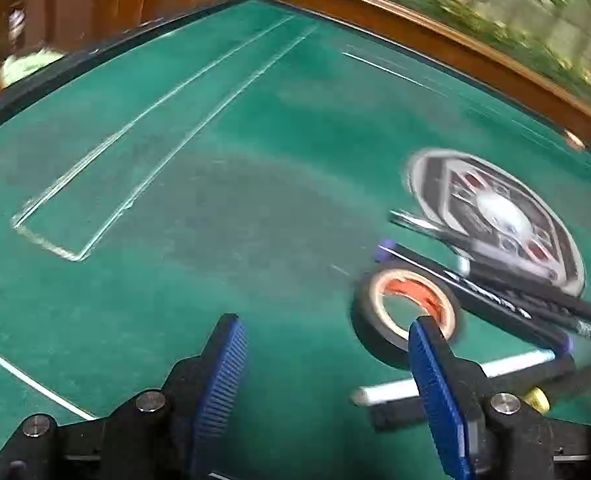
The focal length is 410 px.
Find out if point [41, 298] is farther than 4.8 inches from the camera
Yes
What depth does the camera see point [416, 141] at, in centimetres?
37.3 centimetres
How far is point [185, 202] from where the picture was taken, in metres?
0.226 metres
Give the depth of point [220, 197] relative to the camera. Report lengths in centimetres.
23.8 centimetres
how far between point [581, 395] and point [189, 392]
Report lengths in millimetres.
246 millimetres
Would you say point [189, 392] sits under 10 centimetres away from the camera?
Yes
